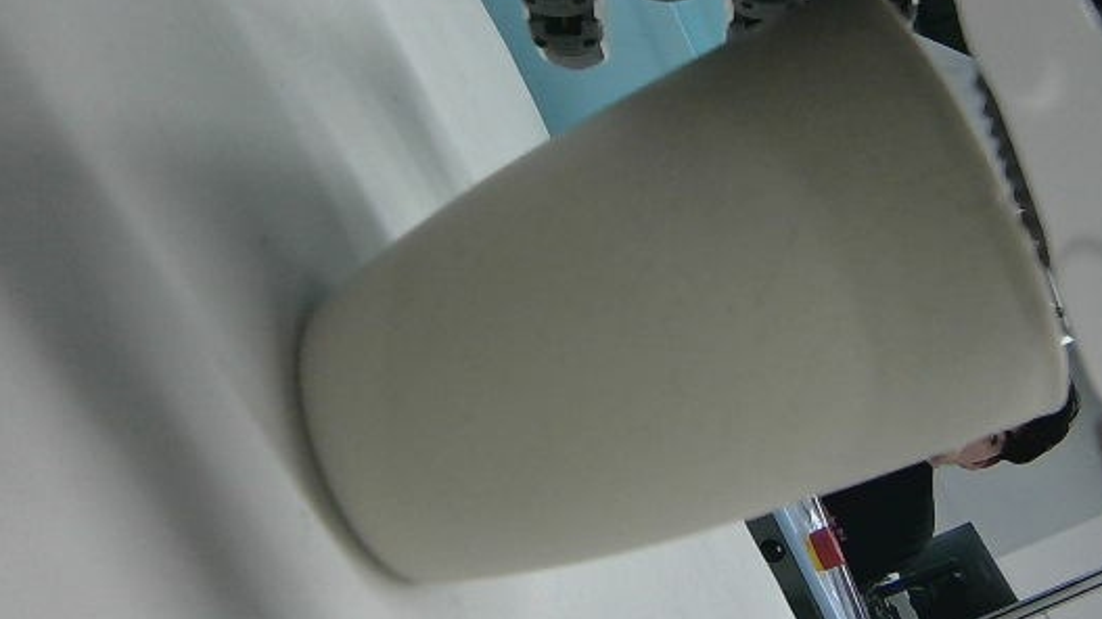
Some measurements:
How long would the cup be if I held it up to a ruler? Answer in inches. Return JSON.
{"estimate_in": 3.4}
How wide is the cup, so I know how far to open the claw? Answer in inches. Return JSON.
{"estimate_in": 2.0}
